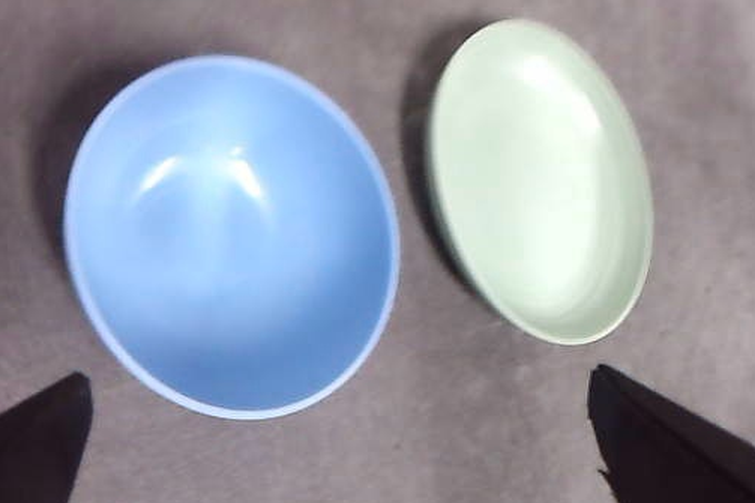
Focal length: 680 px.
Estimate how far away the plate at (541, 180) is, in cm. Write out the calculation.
Real span ≈ 19.8 cm
Edges: (486, 27), (591, 341)
Span in pixels = √((591 - 486)² + (341 - 27)²) = 331 px
Distance from the camera = focal length × real span / span in pixels = 680 × 19.8 / 331 = 40.7 cm
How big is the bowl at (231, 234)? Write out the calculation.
Real span ≈ 13.8 cm
Edges: (129, 84), (333, 390)
Span in pixels = √((333 - 129)² + (390 - 84)²) = 368 px
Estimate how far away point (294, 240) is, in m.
0.31
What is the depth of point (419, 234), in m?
0.38
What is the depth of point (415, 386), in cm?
35.7
